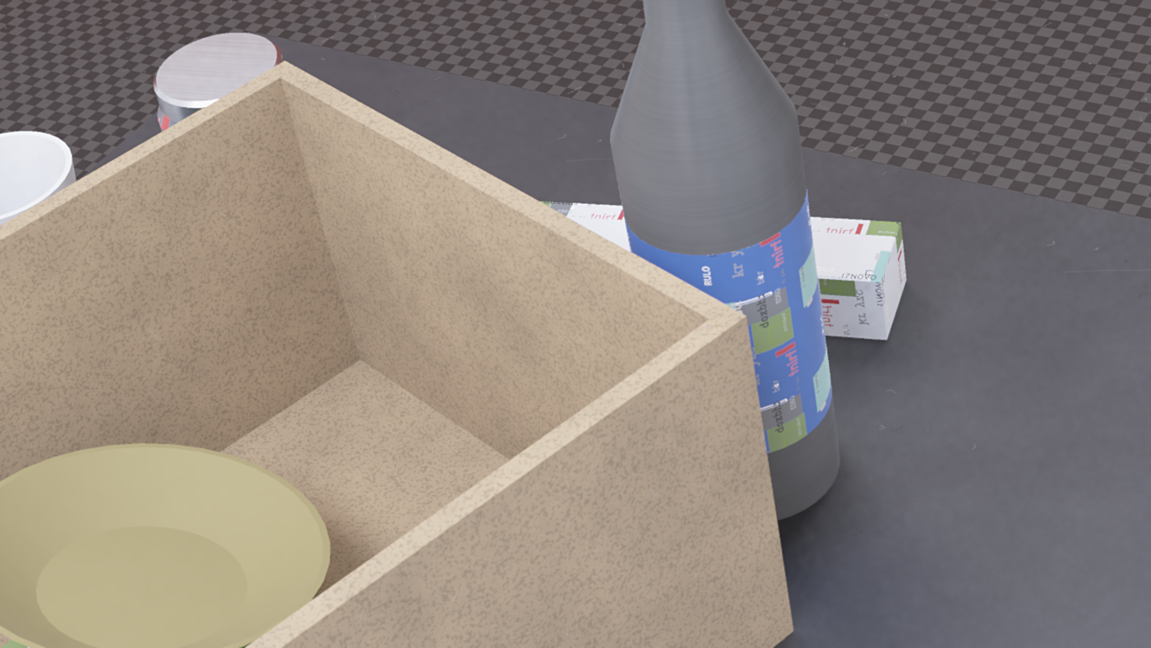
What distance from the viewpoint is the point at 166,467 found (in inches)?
41.18

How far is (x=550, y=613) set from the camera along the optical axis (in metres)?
0.886

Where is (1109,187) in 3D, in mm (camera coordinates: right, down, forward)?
(504, -128, 2263)

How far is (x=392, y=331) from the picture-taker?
3.715 feet

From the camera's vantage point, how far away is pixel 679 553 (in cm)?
92.5

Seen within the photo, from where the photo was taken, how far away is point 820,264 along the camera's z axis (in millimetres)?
1127

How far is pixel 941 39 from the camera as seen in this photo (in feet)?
8.217

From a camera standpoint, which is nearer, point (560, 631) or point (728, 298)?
point (560, 631)

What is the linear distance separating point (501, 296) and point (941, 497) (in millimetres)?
212

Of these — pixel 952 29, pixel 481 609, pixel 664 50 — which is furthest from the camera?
pixel 952 29

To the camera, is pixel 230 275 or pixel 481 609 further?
pixel 230 275

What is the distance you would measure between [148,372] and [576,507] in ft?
0.985

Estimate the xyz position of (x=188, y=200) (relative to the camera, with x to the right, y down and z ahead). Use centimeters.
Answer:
(-17.3, -5.5, 107.1)

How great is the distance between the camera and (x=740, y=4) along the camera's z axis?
2.621 m

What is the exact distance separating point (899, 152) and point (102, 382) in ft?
4.596

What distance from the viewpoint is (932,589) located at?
100.4cm

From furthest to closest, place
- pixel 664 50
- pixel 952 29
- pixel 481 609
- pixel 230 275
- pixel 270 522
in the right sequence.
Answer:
pixel 952 29, pixel 230 275, pixel 270 522, pixel 664 50, pixel 481 609

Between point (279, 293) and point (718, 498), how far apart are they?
29.2 cm

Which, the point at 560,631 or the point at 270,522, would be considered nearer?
the point at 560,631

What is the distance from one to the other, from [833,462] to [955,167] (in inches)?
51.60

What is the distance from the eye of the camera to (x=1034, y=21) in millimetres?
2502

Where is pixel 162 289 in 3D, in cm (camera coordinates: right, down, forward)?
(-18.6, -1.5, 108.2)

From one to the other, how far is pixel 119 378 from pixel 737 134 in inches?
12.79
